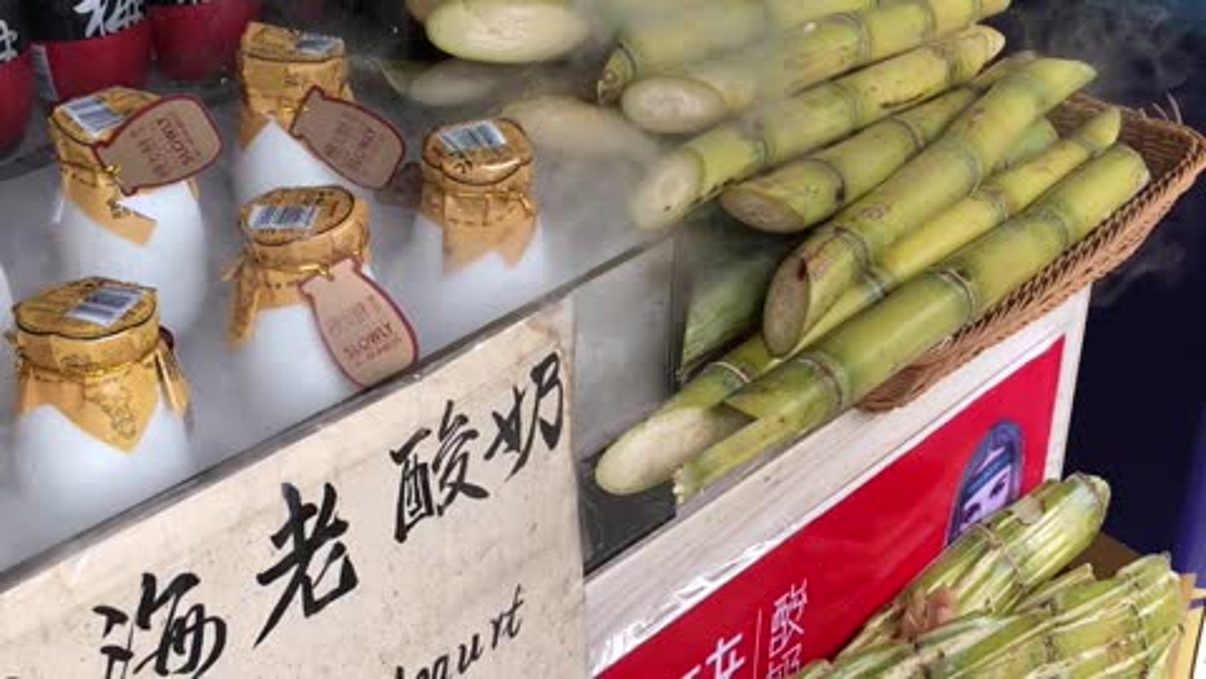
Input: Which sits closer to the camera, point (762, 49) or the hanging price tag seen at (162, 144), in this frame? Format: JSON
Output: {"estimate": "hanging price tag seen at (162, 144)"}
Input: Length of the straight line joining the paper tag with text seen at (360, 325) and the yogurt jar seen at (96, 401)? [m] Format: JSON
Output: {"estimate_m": 0.14}
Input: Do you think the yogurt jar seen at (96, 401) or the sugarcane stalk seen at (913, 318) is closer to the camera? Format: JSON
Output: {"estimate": "yogurt jar"}
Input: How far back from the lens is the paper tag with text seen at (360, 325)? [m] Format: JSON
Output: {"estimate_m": 1.09}
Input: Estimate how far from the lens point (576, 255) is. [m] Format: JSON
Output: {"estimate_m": 1.27}
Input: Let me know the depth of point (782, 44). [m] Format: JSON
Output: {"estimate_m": 1.51}
